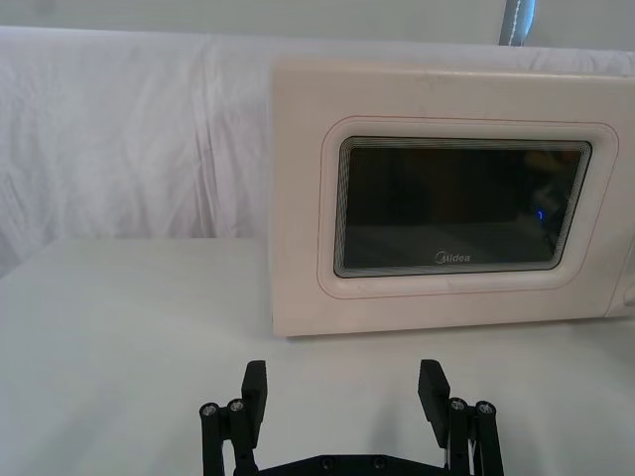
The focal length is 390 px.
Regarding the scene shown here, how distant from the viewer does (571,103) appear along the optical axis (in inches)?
12.50

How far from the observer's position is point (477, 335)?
0.400 metres

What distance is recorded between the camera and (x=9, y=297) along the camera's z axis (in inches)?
17.81

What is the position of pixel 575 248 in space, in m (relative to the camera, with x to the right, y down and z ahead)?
(0.248, 0.009, 0.379)

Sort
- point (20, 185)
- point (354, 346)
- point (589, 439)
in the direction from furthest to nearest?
1. point (20, 185)
2. point (354, 346)
3. point (589, 439)

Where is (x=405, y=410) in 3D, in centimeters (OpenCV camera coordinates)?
(6.8, 13.7, 31.3)

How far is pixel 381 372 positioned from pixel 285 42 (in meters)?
0.511

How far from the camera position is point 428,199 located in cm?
34.2

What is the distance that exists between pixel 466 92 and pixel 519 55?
17.62 inches

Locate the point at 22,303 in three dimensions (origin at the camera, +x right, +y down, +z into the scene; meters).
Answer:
(-0.337, 0.074, 0.441)

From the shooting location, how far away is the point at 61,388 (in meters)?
0.328

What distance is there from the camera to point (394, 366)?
14.12 inches

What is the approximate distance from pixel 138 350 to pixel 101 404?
0.068 metres

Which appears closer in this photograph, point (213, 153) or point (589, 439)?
point (589, 439)

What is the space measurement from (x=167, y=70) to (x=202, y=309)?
390 millimetres

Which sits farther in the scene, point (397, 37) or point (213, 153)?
point (397, 37)

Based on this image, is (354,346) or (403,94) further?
(354,346)

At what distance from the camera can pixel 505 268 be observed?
383 millimetres

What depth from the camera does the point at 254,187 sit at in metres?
0.683

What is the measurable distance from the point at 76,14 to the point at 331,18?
513 millimetres

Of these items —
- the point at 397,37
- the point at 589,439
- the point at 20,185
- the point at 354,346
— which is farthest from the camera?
the point at 397,37

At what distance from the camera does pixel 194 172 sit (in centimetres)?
66.1

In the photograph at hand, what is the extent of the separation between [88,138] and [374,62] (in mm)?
533
